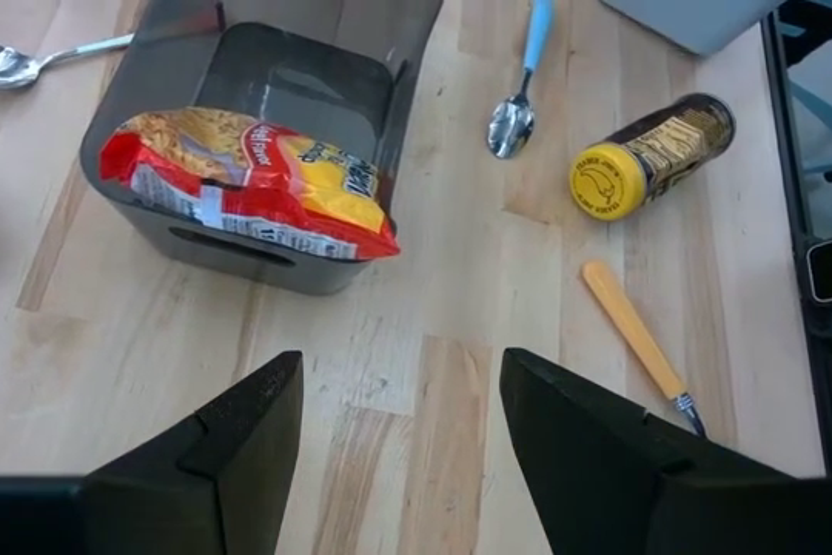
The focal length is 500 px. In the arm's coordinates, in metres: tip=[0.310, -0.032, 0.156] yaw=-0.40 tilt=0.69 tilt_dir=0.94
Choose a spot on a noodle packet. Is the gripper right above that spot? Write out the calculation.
Noodle packet: pixel (253, 182)
Spot straight below the gripper: (319, 415)
Error right in the image ≈ -0.038 m
Error up in the image ≈ 0.078 m
Image right, in the arm's axes = (cos(yaw), sin(yaw)) = (cos(-0.40), sin(-0.40)) = (0.921, -0.389)
Image up, in the arm's axes = (-sin(yaw), cos(yaw)) = (0.389, 0.921)
Move = error right · image right + error up · image up = -0.038 · (0.921, -0.389) + 0.078 · (0.389, 0.921) = (-0.005, 0.087) m
Goal = tip + move = (0.310, -0.032) + (-0.005, 0.087) = (0.305, 0.055) m
Distance to move = √((-0.005)² + 0.087²) = 0.087 m
Lined up (within 0.02 m)? 0.087 ≥ 0.02, so no
